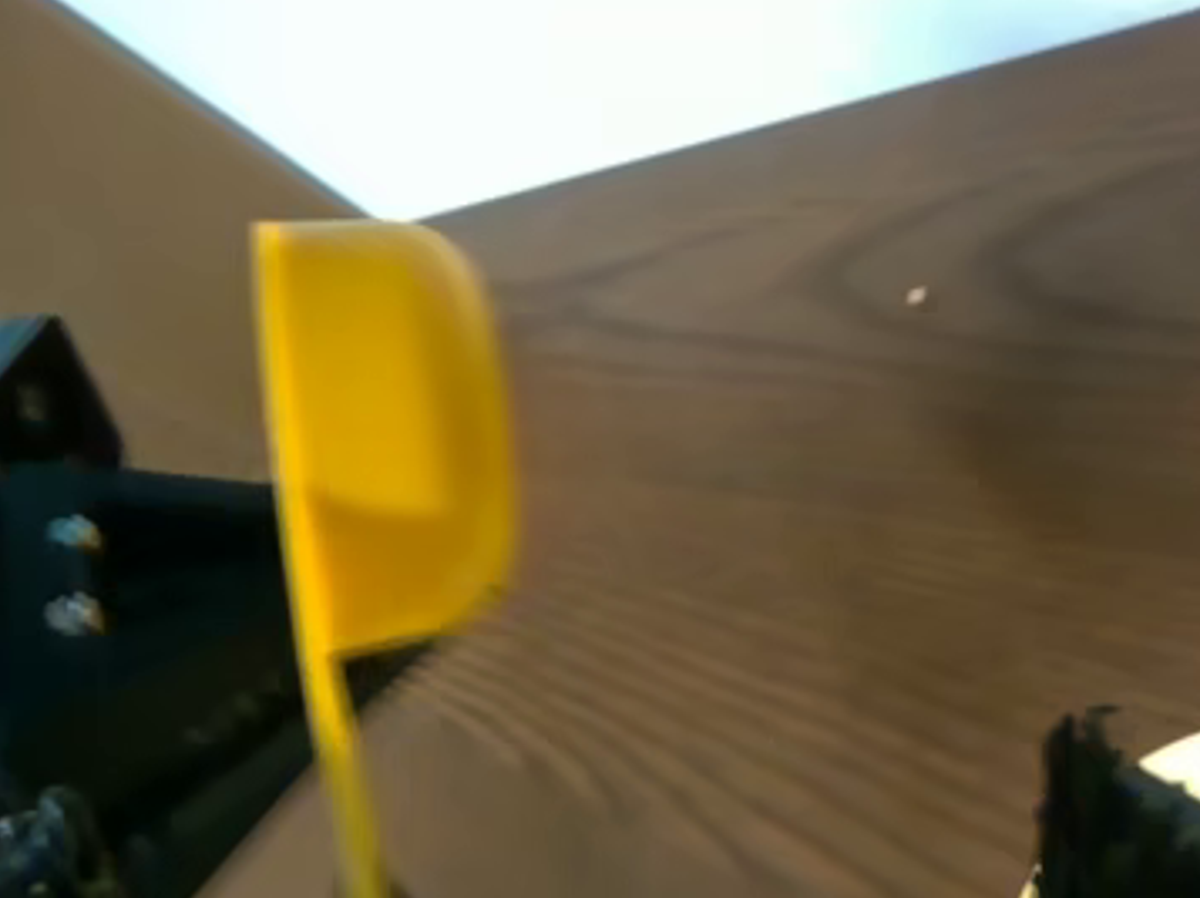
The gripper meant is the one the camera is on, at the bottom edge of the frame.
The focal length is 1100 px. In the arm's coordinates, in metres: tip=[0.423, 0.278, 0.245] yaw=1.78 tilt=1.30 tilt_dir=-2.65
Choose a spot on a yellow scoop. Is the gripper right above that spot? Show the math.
Yellow scoop: pixel (388, 415)
Where the gripper would land: below the picture
Error right in the picture ≈ -0.021 m
Error up in the picture ≈ 0.067 m
Picture right, in the arm's axes = (cos(yaw), sin(yaw)) = (cos(1.78), sin(1.78)) = (-0.208, 0.978)
Picture up, in the arm's axes = (-sin(yaw), cos(yaw)) = (-0.978, -0.208)
Move = error right × picture right + error up × picture up = -0.021 × (-0.208, 0.978) + 0.067 × (-0.978, -0.208) = (-0.061, -0.034) m
Target = tip + move = (0.423, 0.278) + (-0.061, -0.034) = (0.362, 0.244) m
Distance to move = √((-0.061)² + (-0.034)²) = 0.070 m
Lined up (within 0.02 m)? 0.070 ≥ 0.02, so no
